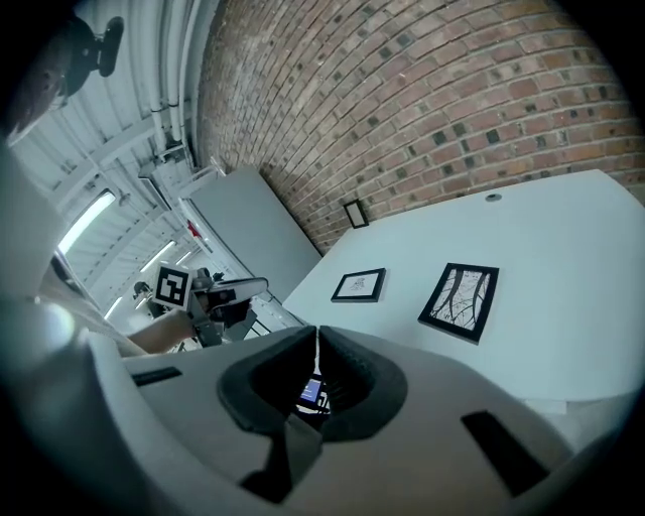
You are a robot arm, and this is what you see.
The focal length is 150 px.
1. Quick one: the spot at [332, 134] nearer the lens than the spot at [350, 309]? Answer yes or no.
No.
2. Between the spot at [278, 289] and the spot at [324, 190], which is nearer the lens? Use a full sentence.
When the spot at [324, 190] and the spot at [278, 289] are compared by distance to the camera, the closer is the spot at [324, 190].
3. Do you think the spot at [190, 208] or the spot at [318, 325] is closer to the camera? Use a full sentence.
Between the spot at [190, 208] and the spot at [318, 325], the lens is nearest to the spot at [318, 325].
